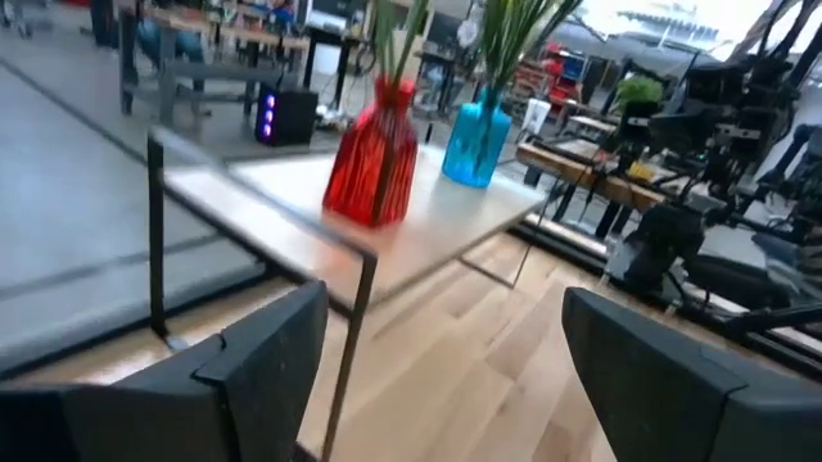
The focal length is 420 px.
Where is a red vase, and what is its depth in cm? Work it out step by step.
Position in the image: (373, 173)
Edges: (359, 222), (402, 81)
Size in pixels = sqrt((402 - 359)^2 + (222 - 81)^2) = 147 px
Real size: about 10.8 cm
Distance = focal length * real size / size in pixels = 420 * 10.8 / 147 = 30.9 cm
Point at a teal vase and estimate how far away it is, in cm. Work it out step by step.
Position in the image: (483, 122)
Edges: (462, 182), (492, 98)
Size in pixels = sqrt((492 - 462)^2 + (182 - 98)^2) = 89 px
Real size: about 10.2 cm
Distance = focal length * real size / size in pixels = 420 * 10.2 / 89 = 48.1 cm
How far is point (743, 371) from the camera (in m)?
0.065
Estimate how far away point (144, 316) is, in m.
0.360
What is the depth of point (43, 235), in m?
1.743
